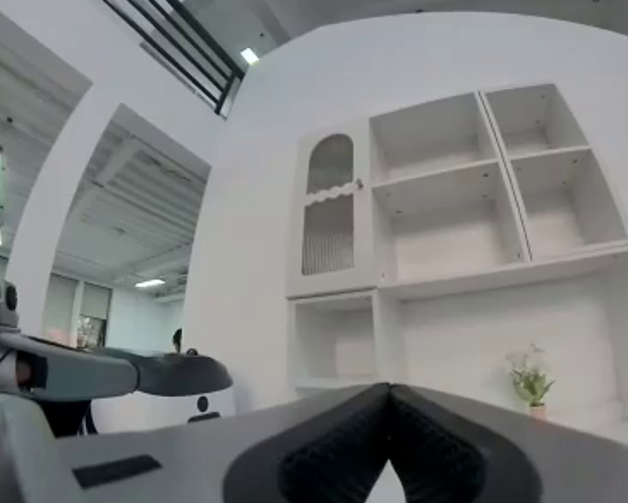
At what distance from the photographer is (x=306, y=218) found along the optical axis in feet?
2.880

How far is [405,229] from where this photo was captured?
0.934 meters

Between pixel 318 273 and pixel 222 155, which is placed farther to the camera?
pixel 222 155

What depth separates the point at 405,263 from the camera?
0.891 metres

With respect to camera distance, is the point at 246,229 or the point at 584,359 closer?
the point at 584,359

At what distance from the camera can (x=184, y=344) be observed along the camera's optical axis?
149.7 centimetres

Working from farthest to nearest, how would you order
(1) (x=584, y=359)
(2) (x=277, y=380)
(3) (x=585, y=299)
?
1. (2) (x=277, y=380)
2. (3) (x=585, y=299)
3. (1) (x=584, y=359)

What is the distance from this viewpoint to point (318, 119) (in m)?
1.449

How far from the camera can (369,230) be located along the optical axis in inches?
28.44

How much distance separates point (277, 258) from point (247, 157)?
33.62 inches

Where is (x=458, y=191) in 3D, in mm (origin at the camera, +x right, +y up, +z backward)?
(463, 206, -745)

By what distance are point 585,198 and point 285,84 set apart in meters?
2.056

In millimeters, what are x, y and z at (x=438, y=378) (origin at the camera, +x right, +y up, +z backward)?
(378, -415, -708)

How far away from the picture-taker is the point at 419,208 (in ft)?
2.875

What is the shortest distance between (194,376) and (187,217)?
2778 millimetres

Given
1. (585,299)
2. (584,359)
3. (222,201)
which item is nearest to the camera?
(584,359)

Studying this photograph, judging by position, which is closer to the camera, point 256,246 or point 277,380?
point 277,380

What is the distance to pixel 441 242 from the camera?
83.6 centimetres

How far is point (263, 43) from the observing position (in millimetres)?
4085

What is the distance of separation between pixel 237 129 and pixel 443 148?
64.06 inches

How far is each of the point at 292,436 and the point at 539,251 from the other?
3.014 ft

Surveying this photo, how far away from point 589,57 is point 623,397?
1609 millimetres

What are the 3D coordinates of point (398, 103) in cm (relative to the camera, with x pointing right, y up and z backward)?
(38.6, 75.2, -115.8)
